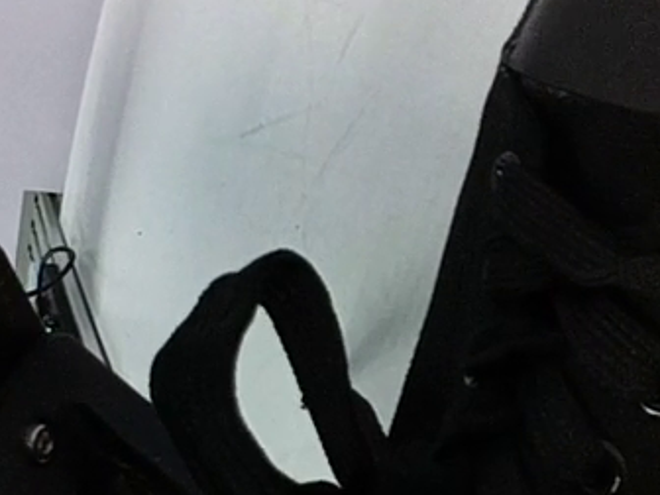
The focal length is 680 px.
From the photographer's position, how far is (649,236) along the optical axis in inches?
3.38

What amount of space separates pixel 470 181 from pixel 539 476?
2.35 inches

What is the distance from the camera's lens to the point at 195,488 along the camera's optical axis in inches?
4.37

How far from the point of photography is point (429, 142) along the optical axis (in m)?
0.189

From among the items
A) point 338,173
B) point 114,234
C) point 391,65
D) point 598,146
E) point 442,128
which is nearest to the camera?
point 598,146

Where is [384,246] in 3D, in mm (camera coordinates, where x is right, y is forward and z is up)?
(16, 204, 0)

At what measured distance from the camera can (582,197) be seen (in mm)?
100

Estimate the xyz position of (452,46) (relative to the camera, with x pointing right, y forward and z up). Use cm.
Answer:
(3.4, 18.4, 5.7)

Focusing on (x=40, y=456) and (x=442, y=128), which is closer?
(x=40, y=456)

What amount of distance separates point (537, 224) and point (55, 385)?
0.299ft

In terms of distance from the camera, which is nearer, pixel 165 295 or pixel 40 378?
pixel 40 378

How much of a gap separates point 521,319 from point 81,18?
551mm

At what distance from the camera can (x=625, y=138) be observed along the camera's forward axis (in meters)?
0.092

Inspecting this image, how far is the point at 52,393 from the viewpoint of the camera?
119mm

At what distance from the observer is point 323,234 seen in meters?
0.232

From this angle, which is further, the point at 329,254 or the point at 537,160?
the point at 329,254

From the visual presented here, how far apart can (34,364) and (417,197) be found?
0.114 meters

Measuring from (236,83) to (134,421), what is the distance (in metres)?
0.211

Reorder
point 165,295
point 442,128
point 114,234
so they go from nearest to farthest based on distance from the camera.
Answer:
point 442,128 < point 165,295 < point 114,234

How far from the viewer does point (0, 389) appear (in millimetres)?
117

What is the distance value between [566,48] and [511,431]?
0.063m

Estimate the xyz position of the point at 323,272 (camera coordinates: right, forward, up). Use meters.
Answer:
(-0.002, 0.231, -0.008)

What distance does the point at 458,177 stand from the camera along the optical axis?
17.9cm
